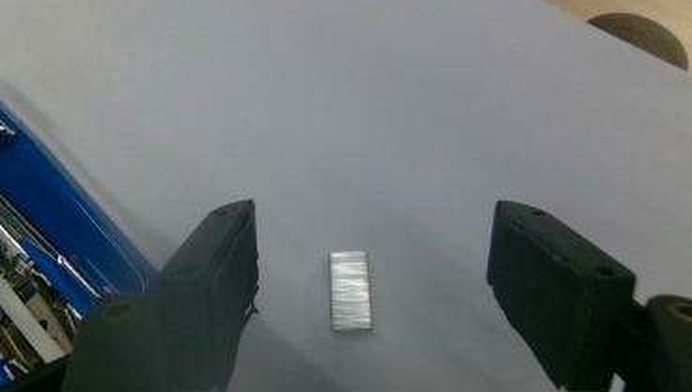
Pixel column 321, row 177 has a depth from the camera of 14.8 cm.
The depth of pixel column 197, row 203 is 14.5 cm.
The camera is separated from pixel column 604, row 282 by 6.6 cm.
